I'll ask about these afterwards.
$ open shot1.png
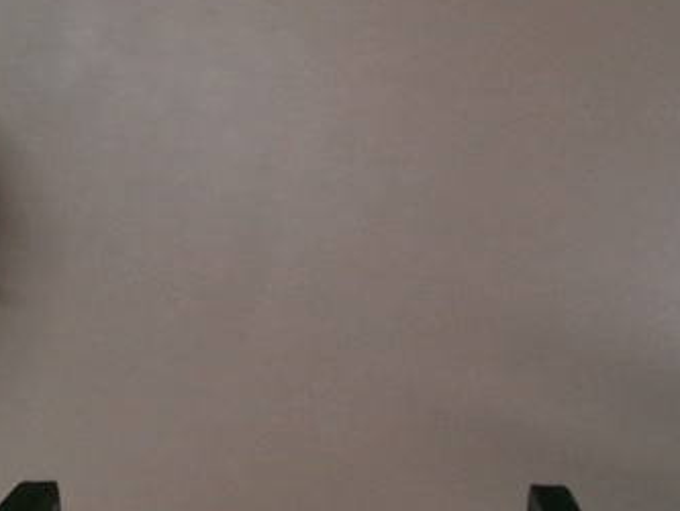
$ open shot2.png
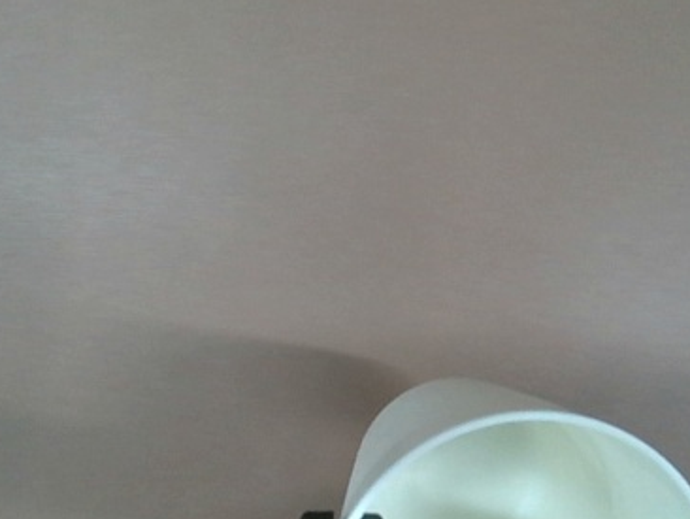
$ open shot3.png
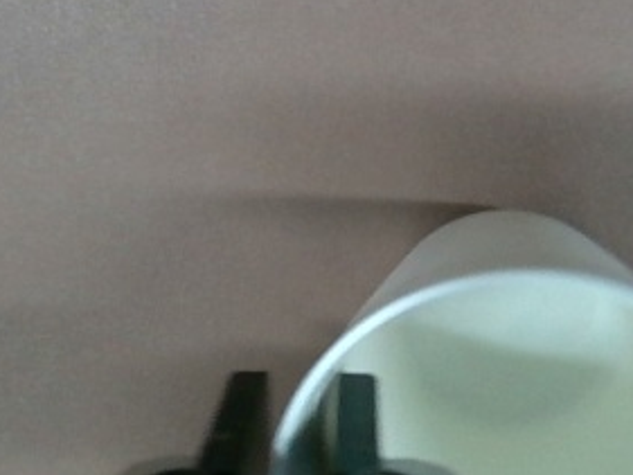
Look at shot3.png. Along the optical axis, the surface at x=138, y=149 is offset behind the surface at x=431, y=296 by 7.4 centimeters.
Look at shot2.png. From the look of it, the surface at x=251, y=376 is 25.3 centimeters from the camera.
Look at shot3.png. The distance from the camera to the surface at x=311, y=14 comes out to 19.8 centimeters.
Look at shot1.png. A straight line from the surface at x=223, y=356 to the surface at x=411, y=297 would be 13.5 centimeters long.
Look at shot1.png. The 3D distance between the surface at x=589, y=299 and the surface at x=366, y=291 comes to 14.8 centimeters.
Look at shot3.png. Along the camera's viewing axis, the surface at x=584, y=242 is 18.1 centimeters out.
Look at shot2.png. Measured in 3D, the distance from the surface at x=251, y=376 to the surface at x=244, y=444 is 2.4 centimeters.
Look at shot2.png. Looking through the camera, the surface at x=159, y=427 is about 25.1 centimeters away.
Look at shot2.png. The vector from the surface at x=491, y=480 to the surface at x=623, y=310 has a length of 9.1 centimeters.
